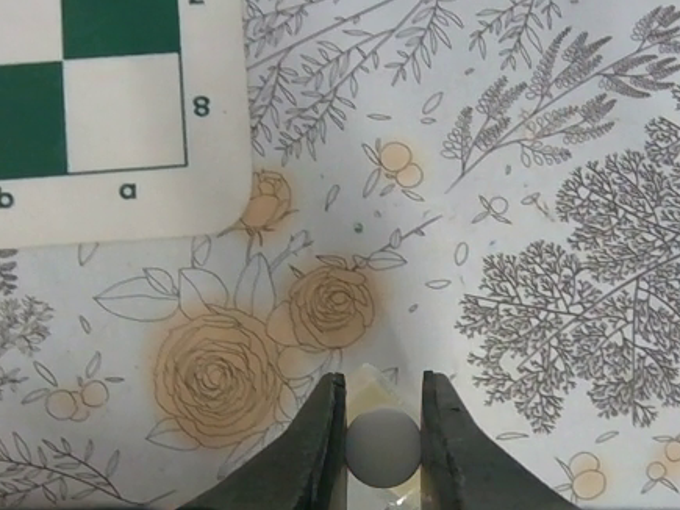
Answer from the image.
(1) Say the depth of the surface at 80,19. Tell me briefly.
Solution: 22.8 cm from the camera.
(2) What's the distance from my viewpoint to the surface at 402,183? Answer in a sentence.
Solution: The surface at 402,183 sits about 22.0 cm away.
(3) What distance separates the surface at 402,183 from the surface at 605,323? Tell me briefly.
Solution: 8.0 cm
(4) the depth at the surface at 58,351? Tell me briefly.
Solution: Approximately 21.3 cm.
(5) What's the depth of the surface at 605,323 in this frame? Answer in a sentence.
Solution: Its depth is about 21.2 cm.
(6) Camera distance of the surface at 147,227? Tell me briefly.
Solution: Looks like 21.7 cm.
